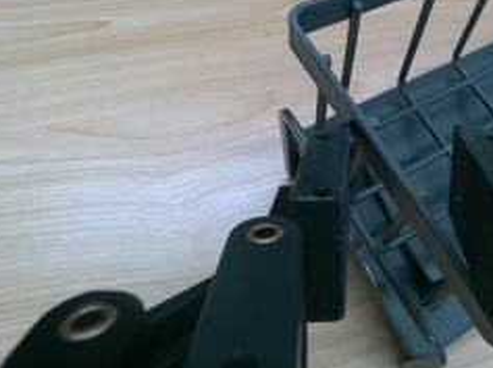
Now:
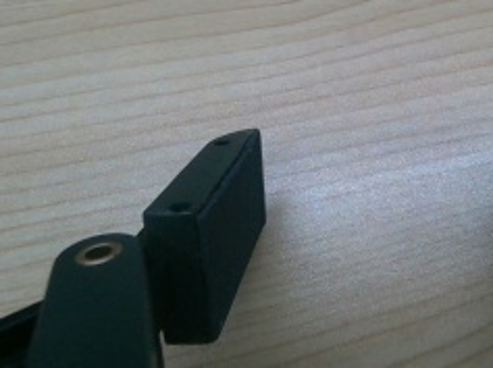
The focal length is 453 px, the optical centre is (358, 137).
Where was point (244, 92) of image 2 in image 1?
out of view
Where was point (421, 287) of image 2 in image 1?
out of view
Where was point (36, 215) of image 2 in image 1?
out of view
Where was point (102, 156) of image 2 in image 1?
out of view
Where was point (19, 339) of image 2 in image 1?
on the gripper
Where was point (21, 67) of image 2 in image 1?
out of view
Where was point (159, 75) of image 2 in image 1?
out of view
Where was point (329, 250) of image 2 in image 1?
out of view
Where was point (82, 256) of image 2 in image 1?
on the gripper
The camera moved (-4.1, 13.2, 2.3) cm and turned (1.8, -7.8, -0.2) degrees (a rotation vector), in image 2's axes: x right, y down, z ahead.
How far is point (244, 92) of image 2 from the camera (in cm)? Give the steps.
Match in image 1: out of view, so can't triangulate
Depth ≈ 12.8 cm
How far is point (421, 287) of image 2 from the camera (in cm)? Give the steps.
Match in image 1: out of view, so can't triangulate
Depth ≈ 10.3 cm
